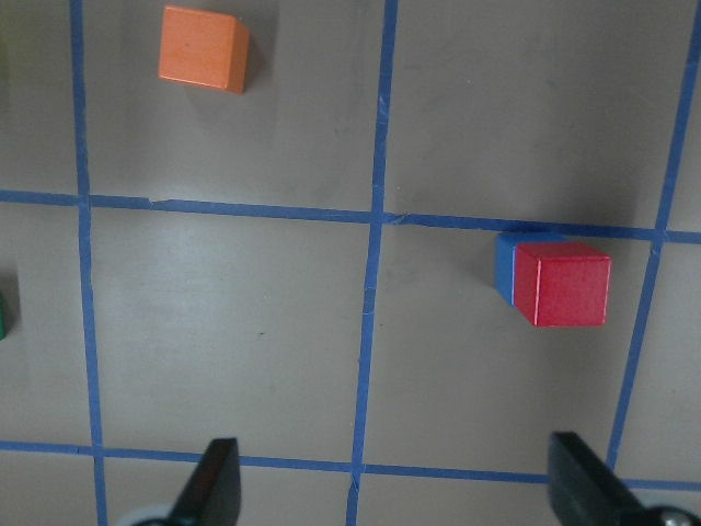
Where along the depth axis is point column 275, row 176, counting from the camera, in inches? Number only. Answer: 16.5
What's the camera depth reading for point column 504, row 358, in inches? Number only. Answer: 17.8
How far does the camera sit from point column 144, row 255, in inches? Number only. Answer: 17.1
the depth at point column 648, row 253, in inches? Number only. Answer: 16.9
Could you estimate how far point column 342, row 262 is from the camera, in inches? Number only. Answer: 17.1
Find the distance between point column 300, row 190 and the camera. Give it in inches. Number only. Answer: 16.6
